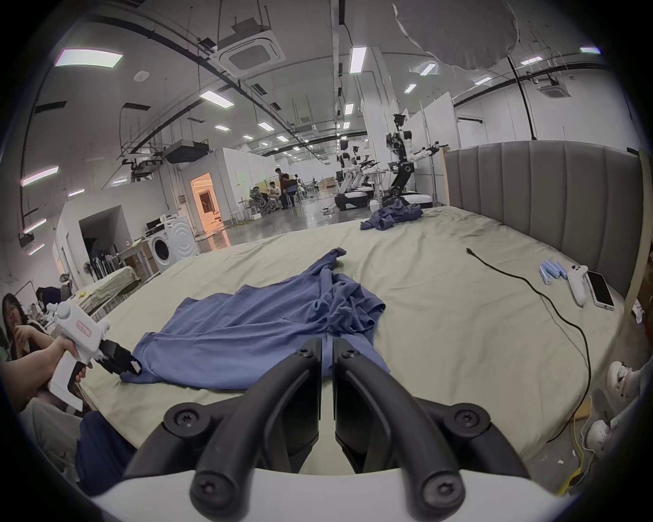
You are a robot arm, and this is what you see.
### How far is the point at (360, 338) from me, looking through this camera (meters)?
About 0.30 meters.

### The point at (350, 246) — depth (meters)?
About 0.75 meters.

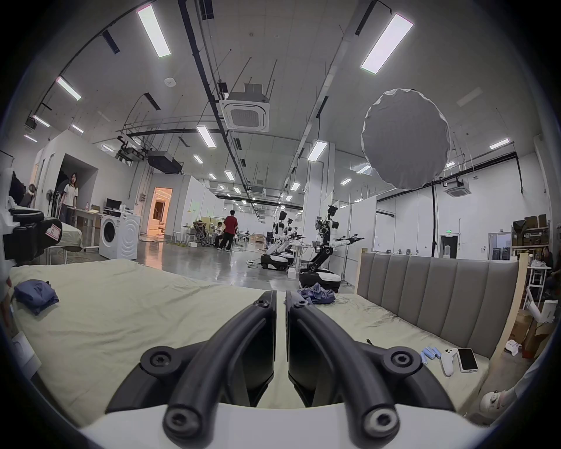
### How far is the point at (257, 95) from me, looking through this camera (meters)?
About 2.80 meters.

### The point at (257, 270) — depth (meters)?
About 4.05 meters.

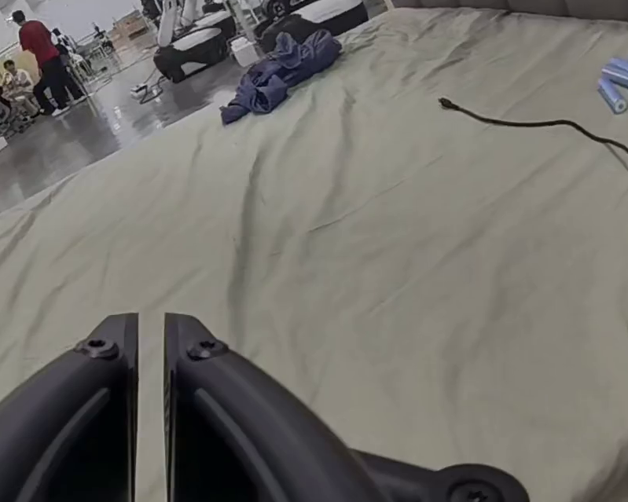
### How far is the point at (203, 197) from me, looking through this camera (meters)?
About 0.69 meters.

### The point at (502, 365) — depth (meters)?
About 0.31 meters.

